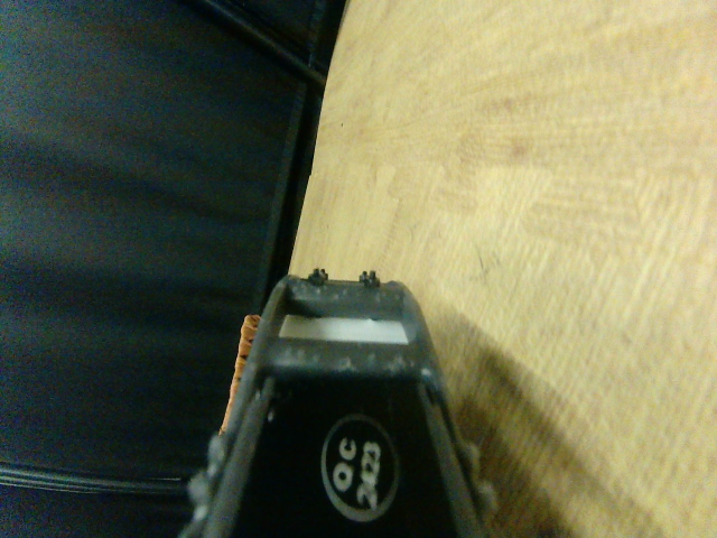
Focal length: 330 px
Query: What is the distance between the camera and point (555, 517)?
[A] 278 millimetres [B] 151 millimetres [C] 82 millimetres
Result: [C] 82 millimetres
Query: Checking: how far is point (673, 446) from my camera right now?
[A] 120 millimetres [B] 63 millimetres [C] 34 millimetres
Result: [B] 63 millimetres
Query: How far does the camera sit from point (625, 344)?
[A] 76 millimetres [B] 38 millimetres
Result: [A] 76 millimetres
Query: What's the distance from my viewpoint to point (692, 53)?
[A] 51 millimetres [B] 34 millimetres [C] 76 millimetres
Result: [C] 76 millimetres
